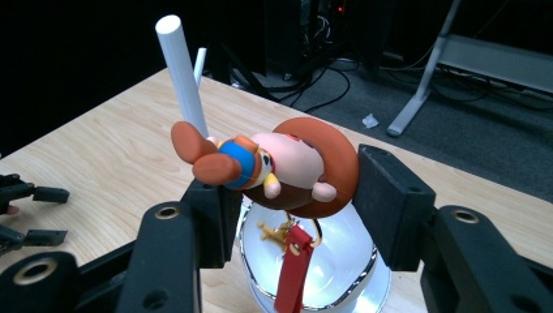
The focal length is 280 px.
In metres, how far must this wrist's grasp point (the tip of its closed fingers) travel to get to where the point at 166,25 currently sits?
0.18

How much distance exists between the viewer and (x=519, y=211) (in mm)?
379

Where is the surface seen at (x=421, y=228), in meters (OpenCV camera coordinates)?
(0.038, 0.019, 0.073)

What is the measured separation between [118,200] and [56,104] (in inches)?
20.00

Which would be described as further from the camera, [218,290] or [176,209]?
[218,290]

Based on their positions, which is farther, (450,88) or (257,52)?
(450,88)

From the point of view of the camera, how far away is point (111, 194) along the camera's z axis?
16.89 inches

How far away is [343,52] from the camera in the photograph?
76.27 inches

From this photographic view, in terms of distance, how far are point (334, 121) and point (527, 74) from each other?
868mm

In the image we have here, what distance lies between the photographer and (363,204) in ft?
0.31

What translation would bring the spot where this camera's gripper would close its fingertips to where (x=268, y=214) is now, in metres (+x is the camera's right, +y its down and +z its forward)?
(-0.018, 0.061, 0.215)

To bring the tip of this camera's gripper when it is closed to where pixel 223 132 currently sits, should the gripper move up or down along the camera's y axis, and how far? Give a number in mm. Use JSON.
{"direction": "up", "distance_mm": 50}

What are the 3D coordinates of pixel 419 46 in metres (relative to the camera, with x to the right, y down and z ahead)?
(0.899, -0.691, 1.769)

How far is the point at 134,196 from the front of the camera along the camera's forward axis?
16.75 inches

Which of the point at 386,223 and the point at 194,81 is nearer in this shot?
the point at 386,223

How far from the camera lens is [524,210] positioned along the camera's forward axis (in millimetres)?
380

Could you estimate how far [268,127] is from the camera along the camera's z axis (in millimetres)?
523

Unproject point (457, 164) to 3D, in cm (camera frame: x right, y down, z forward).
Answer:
(81.3, 3.9, 126.4)

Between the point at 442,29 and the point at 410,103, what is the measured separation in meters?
0.38

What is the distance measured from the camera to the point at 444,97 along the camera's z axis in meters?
1.61

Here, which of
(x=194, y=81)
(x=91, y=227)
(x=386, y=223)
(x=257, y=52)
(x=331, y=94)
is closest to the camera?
(x=386, y=223)

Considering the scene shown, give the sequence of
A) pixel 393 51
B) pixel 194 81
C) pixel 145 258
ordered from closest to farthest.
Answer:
1. pixel 145 258
2. pixel 194 81
3. pixel 393 51

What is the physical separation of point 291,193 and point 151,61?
103.2 cm

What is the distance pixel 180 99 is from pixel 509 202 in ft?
1.46

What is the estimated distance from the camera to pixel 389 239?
7.7 cm

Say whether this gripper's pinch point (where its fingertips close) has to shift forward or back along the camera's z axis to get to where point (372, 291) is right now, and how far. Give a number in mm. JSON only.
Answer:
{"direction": "forward", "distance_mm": 191}

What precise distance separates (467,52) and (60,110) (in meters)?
1.62
